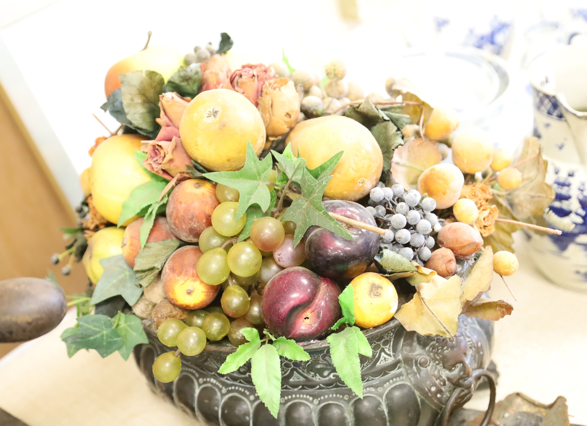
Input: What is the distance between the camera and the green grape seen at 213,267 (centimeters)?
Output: 43.7 cm
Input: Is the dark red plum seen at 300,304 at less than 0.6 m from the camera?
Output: Yes
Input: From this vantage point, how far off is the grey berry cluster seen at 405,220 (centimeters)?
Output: 43.9 cm
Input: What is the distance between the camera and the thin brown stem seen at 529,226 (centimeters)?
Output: 46.1 cm
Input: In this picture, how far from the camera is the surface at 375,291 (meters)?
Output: 0.419 m
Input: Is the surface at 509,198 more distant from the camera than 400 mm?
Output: Yes
